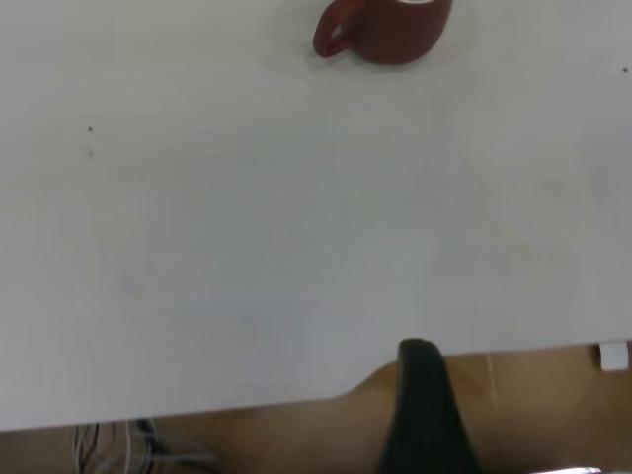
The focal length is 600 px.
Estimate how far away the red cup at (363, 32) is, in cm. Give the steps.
True span ~ 11.0 cm
Edges: (315, 32), (441, 32)
Span in the image = 441 - 315 = 126 px
Depth = focal length * true span / span in the image = 600 * 11.0 / 126 = 52.4 cm
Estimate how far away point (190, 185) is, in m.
0.504
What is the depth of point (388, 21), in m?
0.487
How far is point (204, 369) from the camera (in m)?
0.467
